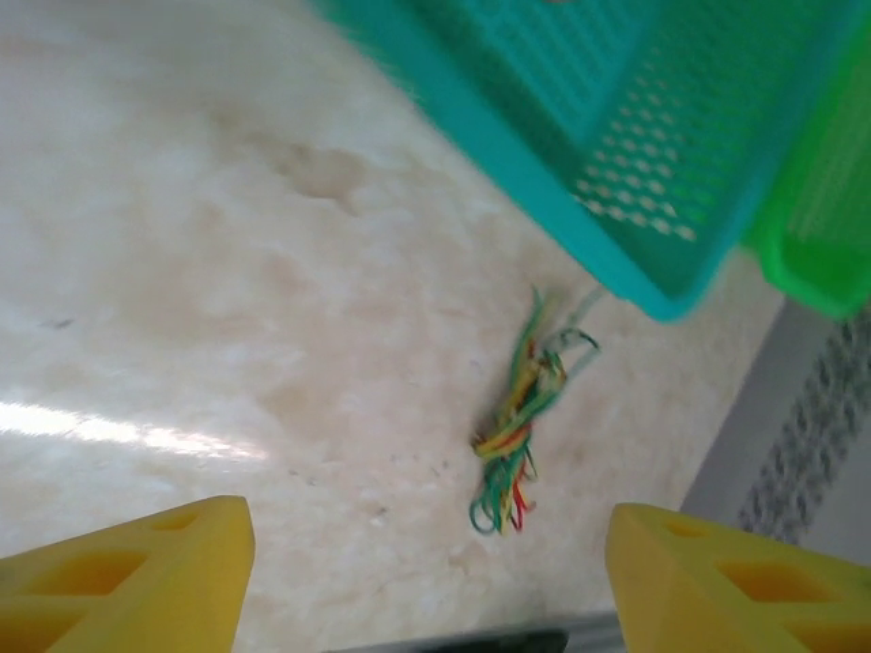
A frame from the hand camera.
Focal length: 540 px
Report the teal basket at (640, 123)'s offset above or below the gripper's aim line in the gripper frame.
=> 4.4cm up
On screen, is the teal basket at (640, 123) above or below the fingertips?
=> Above
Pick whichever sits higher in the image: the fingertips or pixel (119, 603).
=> The fingertips
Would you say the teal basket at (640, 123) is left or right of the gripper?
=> Right
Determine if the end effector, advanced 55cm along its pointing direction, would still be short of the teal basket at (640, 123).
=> No
